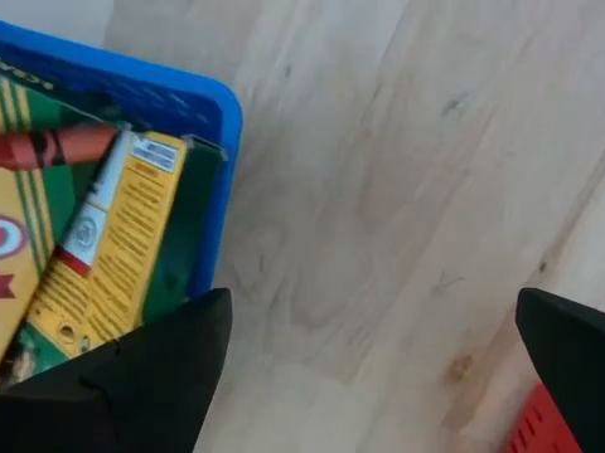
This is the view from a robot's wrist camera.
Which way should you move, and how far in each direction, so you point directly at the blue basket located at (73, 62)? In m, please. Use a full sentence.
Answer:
The horizontal and vertical correction to target the blue basket is 0.070 m left and 0.060 m up.
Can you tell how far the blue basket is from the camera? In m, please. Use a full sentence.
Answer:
Along the camera's viewing axis, the blue basket is 0.091 m out.
